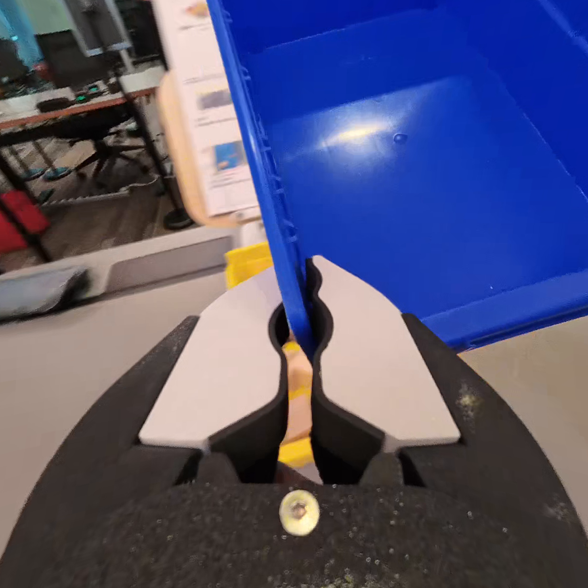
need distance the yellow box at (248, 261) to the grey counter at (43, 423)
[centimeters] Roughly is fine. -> Straight line: 35 centimeters.
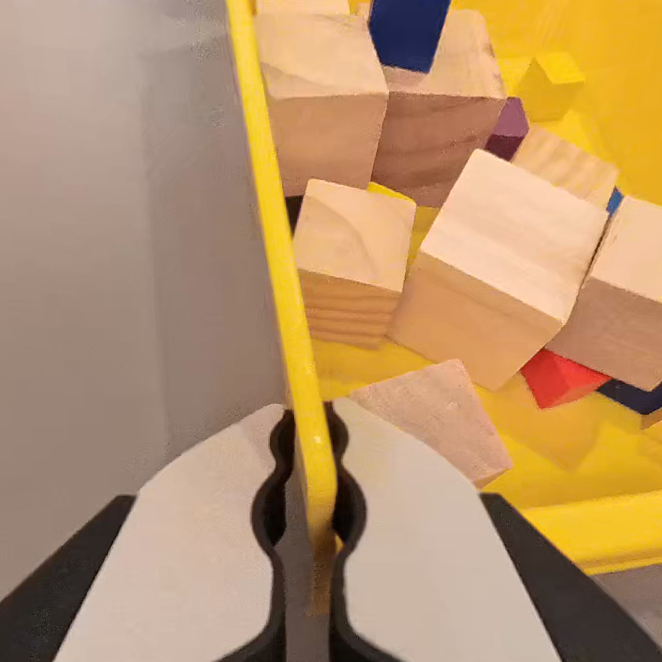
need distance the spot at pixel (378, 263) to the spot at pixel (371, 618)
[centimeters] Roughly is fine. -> Straight line: 14 centimeters.
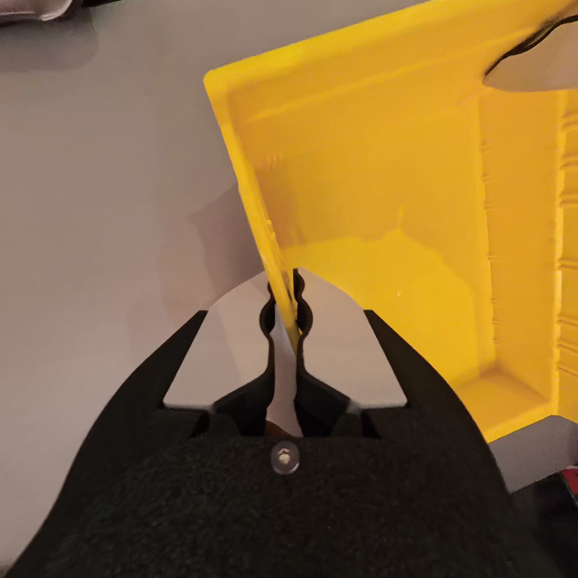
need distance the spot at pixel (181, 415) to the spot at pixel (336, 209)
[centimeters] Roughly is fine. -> Straight line: 17 centimeters.
